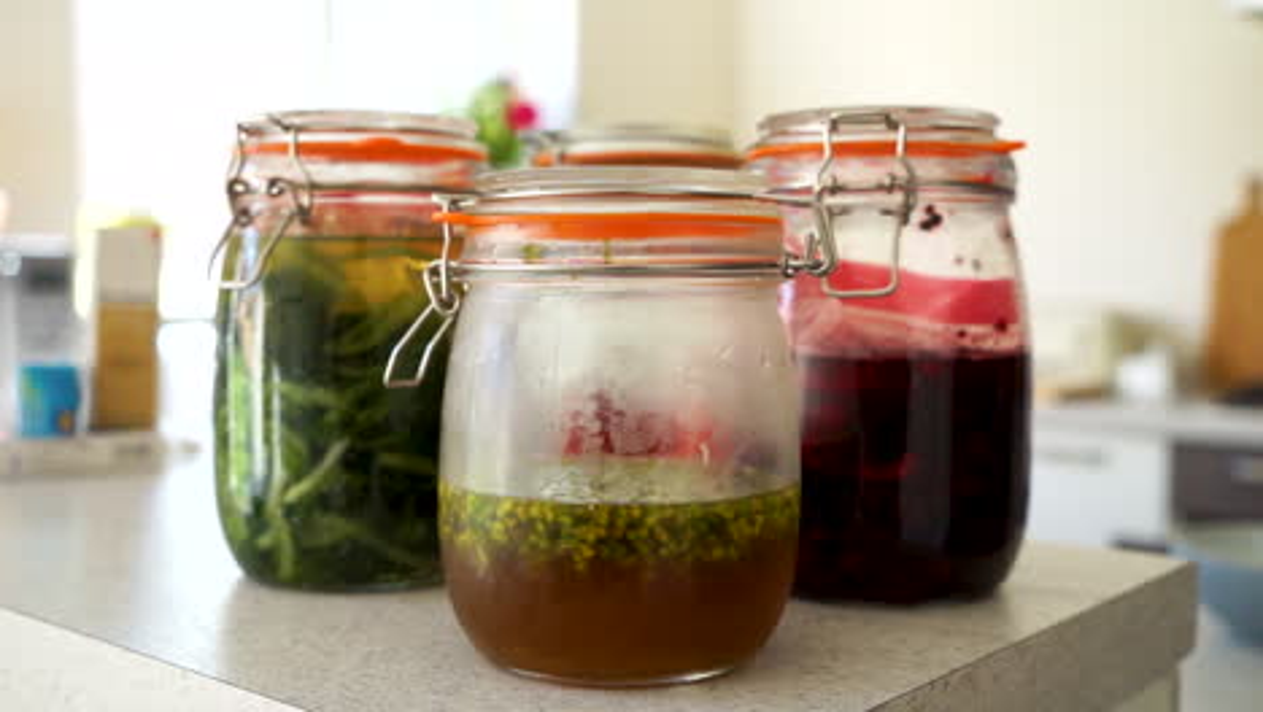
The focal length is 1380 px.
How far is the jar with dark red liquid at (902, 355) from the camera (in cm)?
66.1
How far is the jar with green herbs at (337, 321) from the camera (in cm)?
68.3
